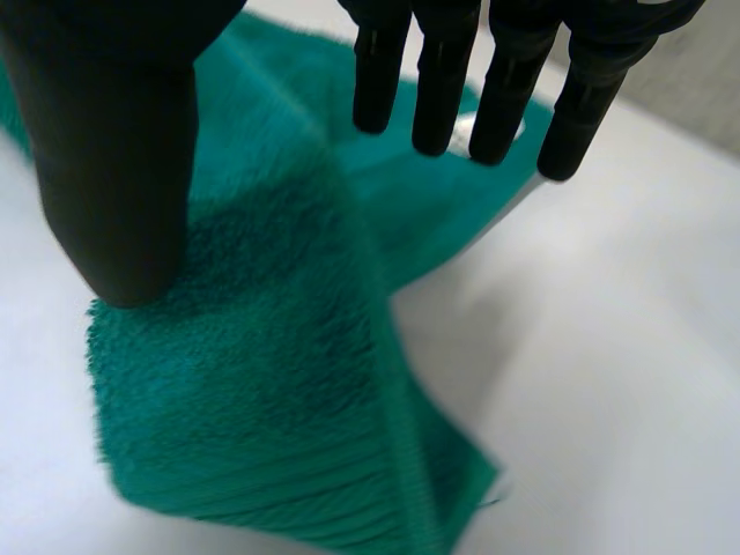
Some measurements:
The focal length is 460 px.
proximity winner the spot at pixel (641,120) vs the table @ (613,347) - the table @ (613,347)
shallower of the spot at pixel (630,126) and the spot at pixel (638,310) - the spot at pixel (638,310)
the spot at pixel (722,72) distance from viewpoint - 0.472 m
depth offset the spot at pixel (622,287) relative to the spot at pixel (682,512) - 0.089 m
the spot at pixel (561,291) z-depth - 0.238 m
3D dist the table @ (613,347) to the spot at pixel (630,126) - 0.360 m
